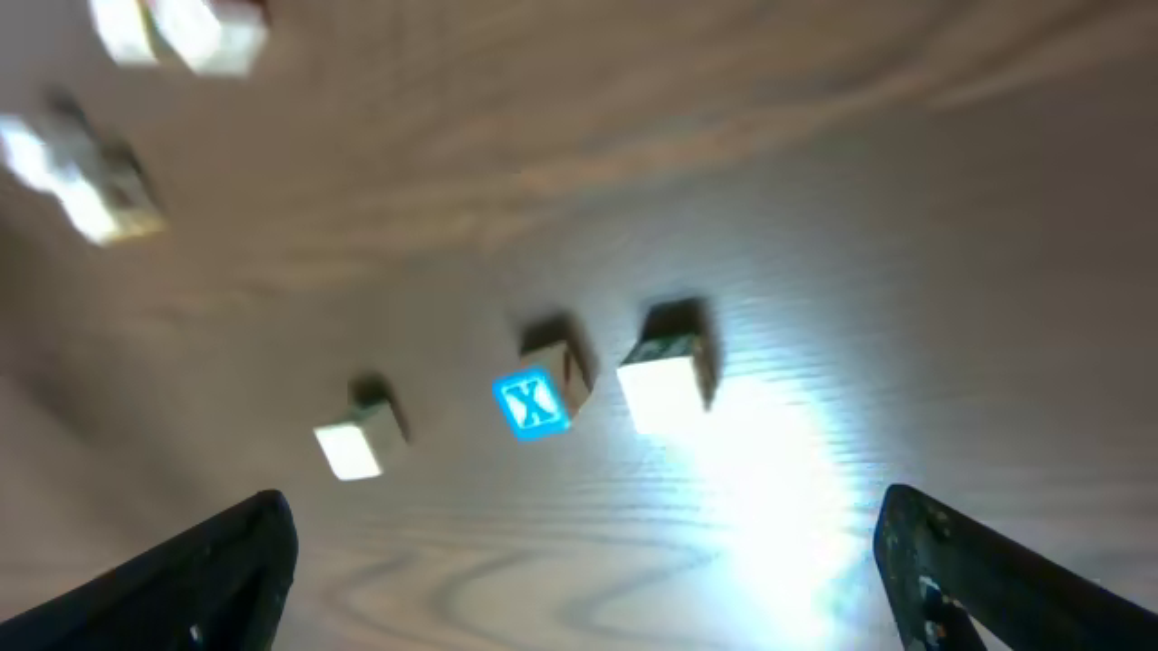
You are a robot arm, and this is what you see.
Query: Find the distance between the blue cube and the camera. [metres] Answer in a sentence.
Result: I'd estimate 0.262 m.
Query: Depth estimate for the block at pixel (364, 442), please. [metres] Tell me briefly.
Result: Somewhere near 0.315 m.
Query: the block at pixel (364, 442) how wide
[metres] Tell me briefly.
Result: Approximately 0.044 m.
